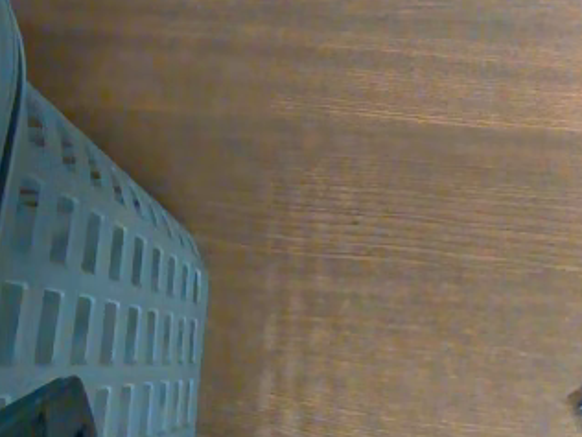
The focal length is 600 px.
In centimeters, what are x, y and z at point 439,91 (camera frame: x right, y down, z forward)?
(11.4, -9.8, 44.5)

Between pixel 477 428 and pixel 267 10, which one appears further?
pixel 267 10

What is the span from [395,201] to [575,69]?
171mm

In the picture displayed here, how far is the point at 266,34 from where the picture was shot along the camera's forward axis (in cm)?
49.6

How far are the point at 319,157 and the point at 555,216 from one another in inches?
7.07

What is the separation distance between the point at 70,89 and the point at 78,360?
329 millimetres

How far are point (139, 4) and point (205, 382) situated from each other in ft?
1.06

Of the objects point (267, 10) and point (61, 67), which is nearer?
point (267, 10)

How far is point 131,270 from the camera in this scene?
12.45 inches

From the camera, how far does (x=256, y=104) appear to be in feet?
1.58

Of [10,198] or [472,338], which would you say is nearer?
[10,198]

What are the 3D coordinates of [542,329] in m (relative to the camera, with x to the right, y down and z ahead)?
(0.170, 0.075, 0.386)

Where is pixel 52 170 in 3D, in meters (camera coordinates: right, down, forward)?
(-0.088, -0.018, 0.243)

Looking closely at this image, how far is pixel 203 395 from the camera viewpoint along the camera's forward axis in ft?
1.44

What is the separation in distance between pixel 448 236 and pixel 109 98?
0.30 m

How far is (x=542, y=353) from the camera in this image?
0.38 meters

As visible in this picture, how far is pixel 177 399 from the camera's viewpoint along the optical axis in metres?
0.39

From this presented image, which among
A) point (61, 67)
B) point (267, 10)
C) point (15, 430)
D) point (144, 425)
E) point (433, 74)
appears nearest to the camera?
point (15, 430)

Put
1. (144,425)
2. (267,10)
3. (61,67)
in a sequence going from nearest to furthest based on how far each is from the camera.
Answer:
(144,425) < (267,10) < (61,67)

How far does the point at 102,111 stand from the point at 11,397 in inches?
13.39

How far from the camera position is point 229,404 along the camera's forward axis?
1.416 ft

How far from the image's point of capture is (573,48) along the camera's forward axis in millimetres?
425

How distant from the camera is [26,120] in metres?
0.21
